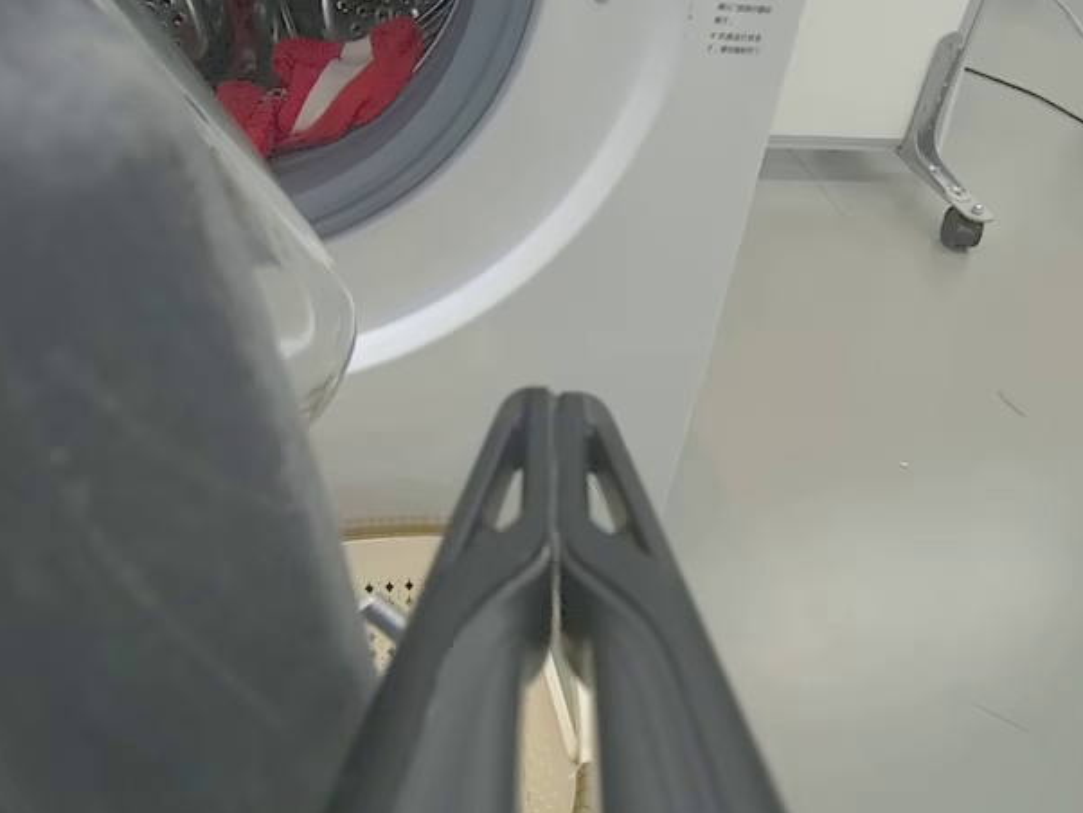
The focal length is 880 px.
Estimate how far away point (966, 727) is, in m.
0.588
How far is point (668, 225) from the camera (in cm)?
45.6
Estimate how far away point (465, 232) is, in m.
0.450
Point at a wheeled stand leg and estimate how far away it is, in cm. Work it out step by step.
Pixel: (965, 213)
Edges: (926, 74), (956, 249)
Span in the image = √((956 - 926)² + (249 - 74)²) = 178 px
Real span ≈ 23.2 cm
Distance = focal length × real span / span in the image = 880 × 23.2 / 178 = 114.7 cm
